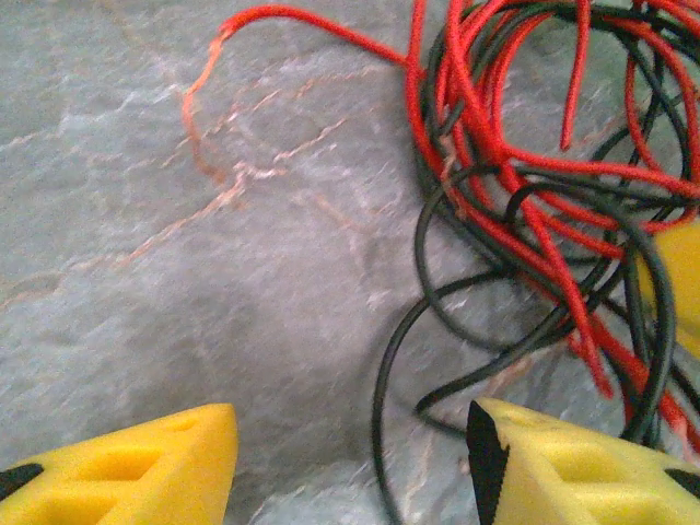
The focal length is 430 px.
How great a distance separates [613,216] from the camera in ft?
0.381

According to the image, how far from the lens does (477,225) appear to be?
13.6 cm

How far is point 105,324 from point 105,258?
0.017 meters

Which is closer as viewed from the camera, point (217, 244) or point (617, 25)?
point (217, 244)

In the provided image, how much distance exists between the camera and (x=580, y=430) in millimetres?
74

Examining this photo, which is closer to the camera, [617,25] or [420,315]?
[420,315]

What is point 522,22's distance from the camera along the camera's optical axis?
6.00 inches

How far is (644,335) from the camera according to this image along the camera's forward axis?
114 mm

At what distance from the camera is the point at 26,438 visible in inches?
3.93

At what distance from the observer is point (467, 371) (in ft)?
0.453

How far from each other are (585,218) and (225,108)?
11.6 centimetres

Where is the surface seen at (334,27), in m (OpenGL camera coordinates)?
(-0.003, 0.075, -0.137)

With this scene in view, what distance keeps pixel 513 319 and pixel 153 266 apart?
11.4 cm

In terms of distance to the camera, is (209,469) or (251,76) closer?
(209,469)

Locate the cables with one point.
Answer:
(525, 186)

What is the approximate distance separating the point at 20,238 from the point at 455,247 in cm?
12.2

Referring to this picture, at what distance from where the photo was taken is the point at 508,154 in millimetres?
131

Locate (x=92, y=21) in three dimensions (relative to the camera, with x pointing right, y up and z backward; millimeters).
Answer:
(-68, 66, -116)
